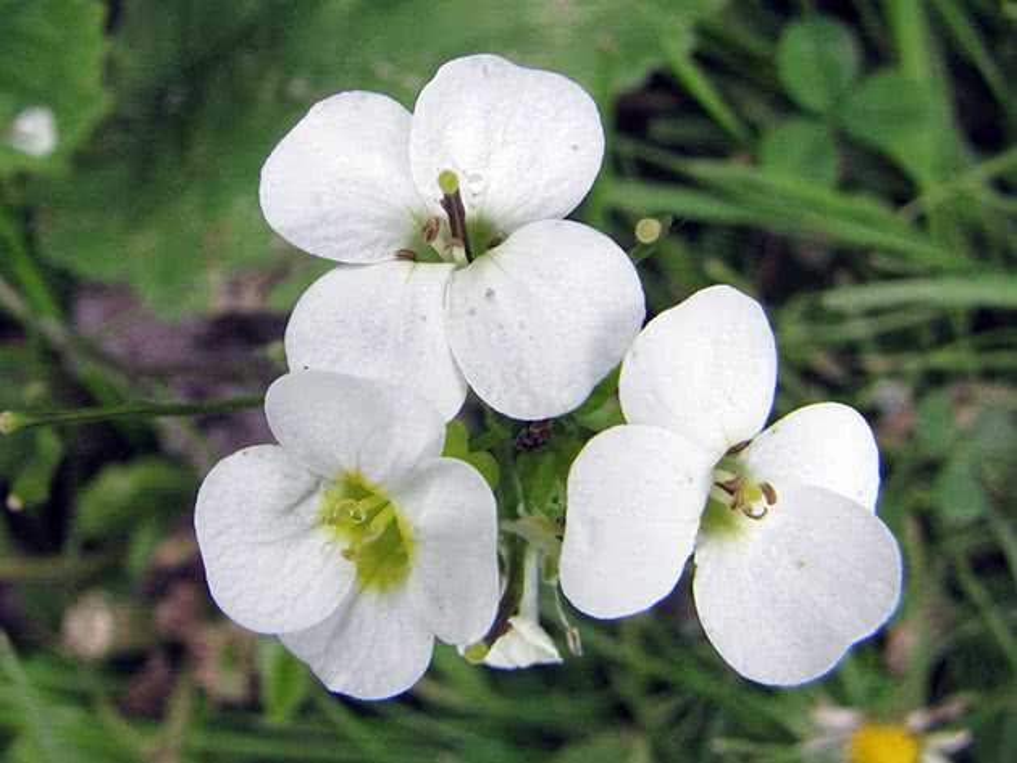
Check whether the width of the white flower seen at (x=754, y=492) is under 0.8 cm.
no

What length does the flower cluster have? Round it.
roughly 4 cm

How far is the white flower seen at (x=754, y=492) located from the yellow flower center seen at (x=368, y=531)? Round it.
roughly 2 cm

